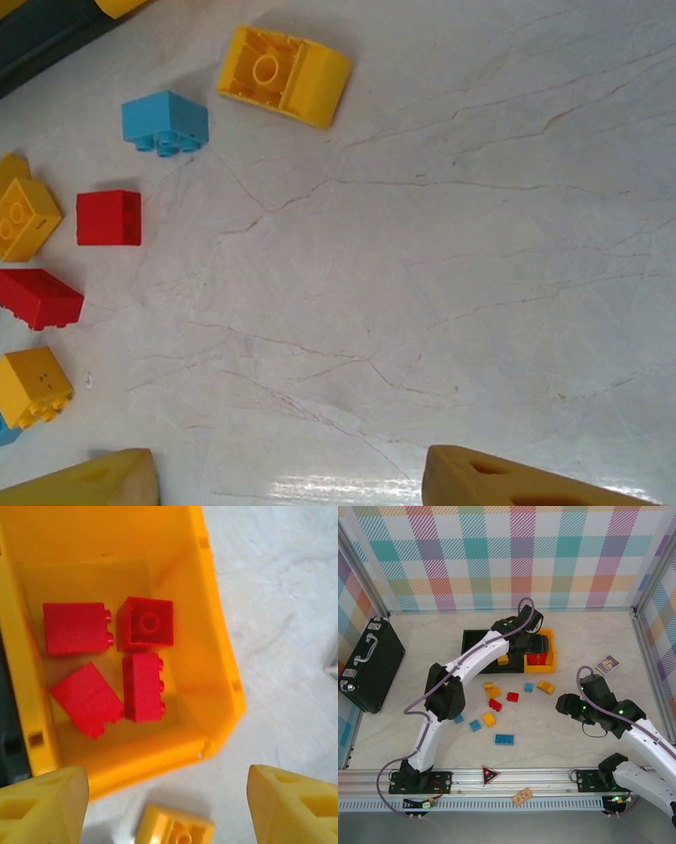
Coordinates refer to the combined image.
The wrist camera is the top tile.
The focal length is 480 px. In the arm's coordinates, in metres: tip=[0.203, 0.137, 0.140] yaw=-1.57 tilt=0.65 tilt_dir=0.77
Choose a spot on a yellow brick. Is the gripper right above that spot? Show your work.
Yellow brick: at (285, 76)
Going straight down, the gripper lands at: (426, 371)
Gap right in the image ~ -0.057 m
Gap up in the image ~ 0.132 m
Image right, in the arm's axes = (cos(yaw), sin(yaw)) = (cos(-1.57), sin(-1.57)) = (0.001, -1.000)
Image up, in the arm's axes = (-sin(yaw), cos(yaw)) = (1.000, 0.001)
Move = gap right * image right + gap up * image up = -0.057 * (0.001, -1.000) + 0.132 * (1.000, 0.001) = (0.132, 0.057) m
New position = tip + move = (0.203, 0.137) + (0.132, 0.057) = (0.335, 0.194) m
Distance to move = sqrt(0.132**2 + 0.057**2) = 0.144 m
Lined up (within 0.02 m)? 0.144 >= 0.02, so no
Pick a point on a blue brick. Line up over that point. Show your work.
Blue brick: at (165, 123)
Going straight down, the gripper lands at: (426, 371)
Gap right in the image ~ -0.116 m
Gap up in the image ~ 0.117 m
Image right, in the arm's axes = (cos(yaw), sin(yaw)) = (cos(-1.57), sin(-1.57)) = (0.001, -1.000)
Image up, in the arm's axes = (-sin(yaw), cos(yaw)) = (1.000, 0.001)
Move = gap right * image right + gap up * image up = -0.116 * (0.001, -1.000) + 0.117 * (1.000, 0.001) = (0.117, 0.116) m
New position = tip + move = (0.203, 0.137) + (0.117, 0.116) = (0.320, 0.253) m
Distance to move = sqrt(0.117**2 + 0.116**2) = 0.165 m
Lined up to begin with (within 0.02 m)? 0.165 >= 0.02, so no
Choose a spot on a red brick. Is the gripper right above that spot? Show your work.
Red brick: at (109, 219)
Going straight down, the gripper lands at: (426, 371)
Gap right in the image ~ -0.175 m
Gap up in the image ~ 0.077 m
Image right, in the arm's axes = (cos(yaw), sin(yaw)) = (cos(-1.57), sin(-1.57)) = (0.001, -1.000)
Image up, in the arm's axes = (-sin(yaw), cos(yaw)) = (1.000, 0.001)
Move = gap right * image right + gap up * image up = -0.175 * (0.001, -1.000) + 0.077 * (1.000, 0.001) = (0.077, 0.175) m
New position = tip + move = (0.203, 0.137) + (0.077, 0.175) = (0.280, 0.312) m
Distance to move = sqrt(0.077**2 + 0.175**2) = 0.191 m
Lined up (within 0.02 m)? 0.191 >= 0.02, so no
